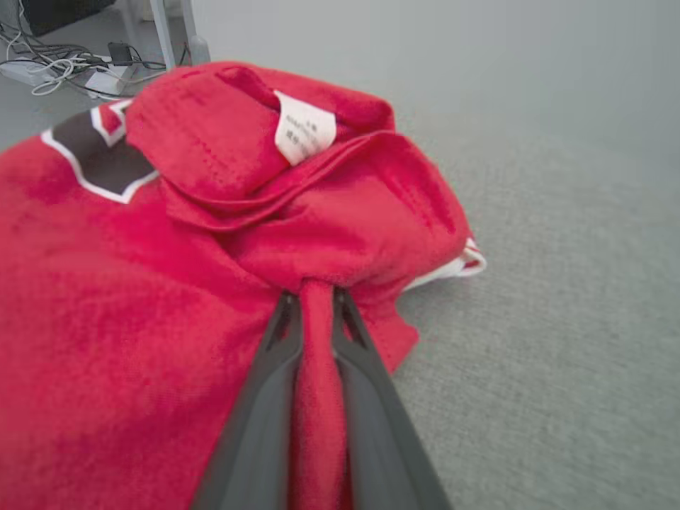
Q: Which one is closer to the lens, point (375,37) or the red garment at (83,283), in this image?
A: The red garment at (83,283) is nearer.
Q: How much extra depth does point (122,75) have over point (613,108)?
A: Around 703 millimetres, I think.
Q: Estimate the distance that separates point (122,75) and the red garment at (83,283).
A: 1344 millimetres
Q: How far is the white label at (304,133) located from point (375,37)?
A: Estimated: 541 millimetres.
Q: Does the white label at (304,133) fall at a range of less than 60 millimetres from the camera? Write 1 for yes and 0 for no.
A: 0
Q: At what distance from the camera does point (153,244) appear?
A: I'd say 118 millimetres.
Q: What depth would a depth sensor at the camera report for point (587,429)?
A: Roughly 109 millimetres.
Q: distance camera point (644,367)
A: It's 124 millimetres away.
